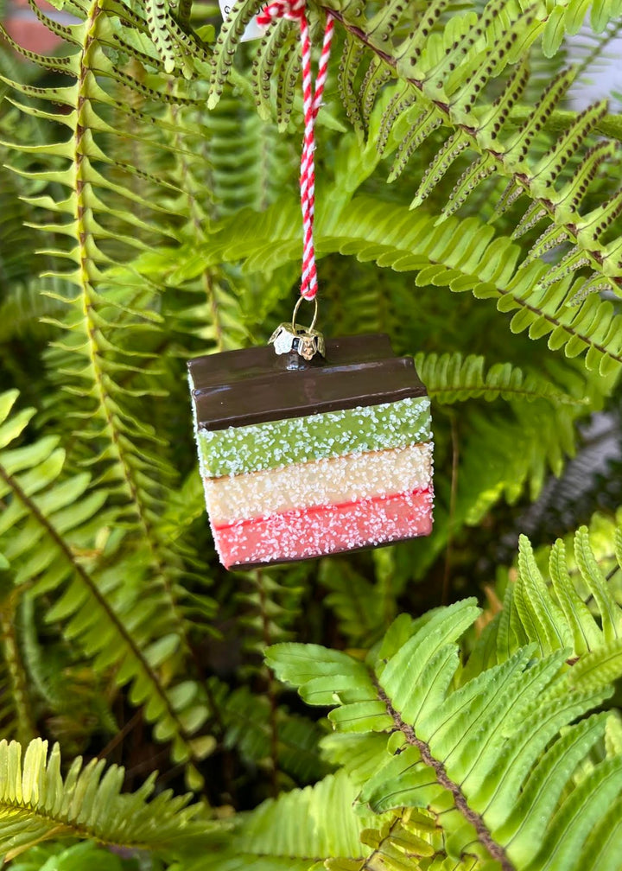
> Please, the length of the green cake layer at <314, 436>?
52 mm
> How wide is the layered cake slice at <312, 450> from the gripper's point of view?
53 mm
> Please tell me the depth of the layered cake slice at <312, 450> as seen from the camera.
236 mm
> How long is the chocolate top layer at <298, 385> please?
50 mm
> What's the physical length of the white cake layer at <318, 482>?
53 mm
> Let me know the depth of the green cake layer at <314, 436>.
234 mm
